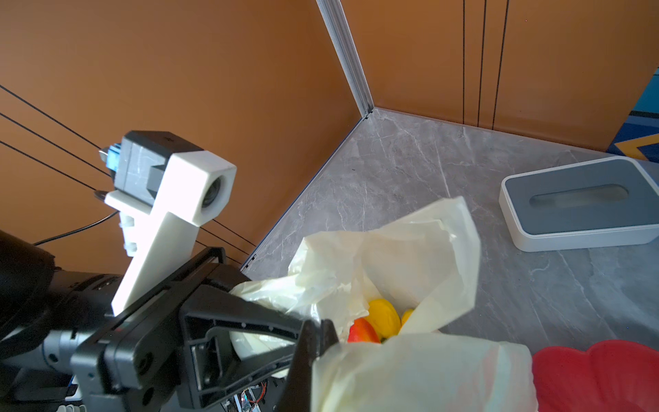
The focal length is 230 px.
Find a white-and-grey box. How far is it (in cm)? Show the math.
Location: (578, 207)
Opposite edges: (576, 163), (582, 248)
Size in pixels = sqrt((582 - 576)^2 + (248 - 163)^2) = 85 px
Real size: about 13.8 cm
Distance = focal length * real size / size in pixels = 230 * 13.8 / 85 = 37.3 cm
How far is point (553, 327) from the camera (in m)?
0.362
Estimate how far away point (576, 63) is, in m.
0.396
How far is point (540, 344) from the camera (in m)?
0.359
